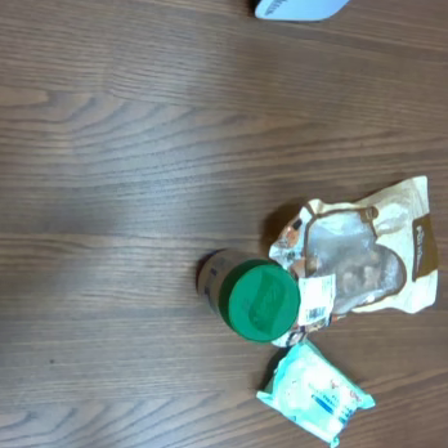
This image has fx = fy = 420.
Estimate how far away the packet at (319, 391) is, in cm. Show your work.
Real size ≈ 7.0 cm
Edges: (293, 421), (338, 371)
Size in pixels = sqrt((338 - 293)^2 + (421 - 371)^2) = 67 px
Distance = focal length * real size / size in pixels = 420 * 7.0 / 67 = 43.9 cm
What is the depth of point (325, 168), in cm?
44.2
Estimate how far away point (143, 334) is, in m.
0.398
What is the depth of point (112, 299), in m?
0.387
